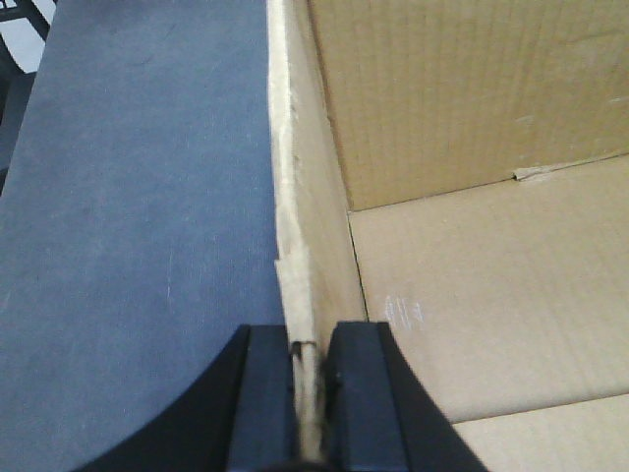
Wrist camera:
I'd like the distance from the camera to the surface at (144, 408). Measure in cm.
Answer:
The surface at (144, 408) sits about 41.9 centimeters away.
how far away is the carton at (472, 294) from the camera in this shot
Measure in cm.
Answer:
The carton at (472, 294) sits about 29.5 centimeters away.
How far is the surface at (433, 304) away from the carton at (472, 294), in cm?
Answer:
Approximately 2.4 centimeters.
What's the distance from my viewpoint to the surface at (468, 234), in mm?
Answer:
319 millimeters.
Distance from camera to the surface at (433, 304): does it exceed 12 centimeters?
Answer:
Yes.
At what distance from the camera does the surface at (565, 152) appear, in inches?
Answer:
12.5 inches, roughly.
